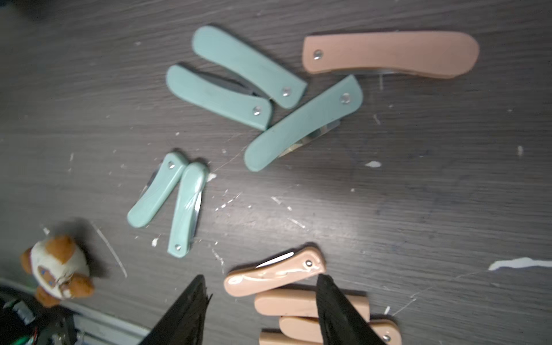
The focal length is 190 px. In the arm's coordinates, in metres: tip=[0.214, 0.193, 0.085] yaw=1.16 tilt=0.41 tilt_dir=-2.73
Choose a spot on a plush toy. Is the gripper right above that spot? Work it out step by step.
Plush toy: pixel (58, 268)
Going straight down, the gripper lands at: (295, 219)
Gap right in the picture ≈ -0.261 m
Gap up in the picture ≈ -0.074 m
Picture right, in the arm's axes = (cos(yaw), sin(yaw)) = (cos(1.16), sin(1.16)) = (0.399, 0.917)
Picture up, in the arm's axes = (-sin(yaw), cos(yaw)) = (-0.917, 0.399)
Move = gap right * picture right + gap up * picture up = -0.261 * (0.399, 0.917) + (-0.074) * (-0.917, 0.399) = (-0.036, -0.269) m
New position = tip + move = (0.214, 0.193) + (-0.036, -0.269) = (0.178, -0.076) m
Distance to move = sqrt((-0.036)^2 + (-0.269)^2) = 0.271 m
Lined up (within 0.02 m)? 0.271 >= 0.02, so no
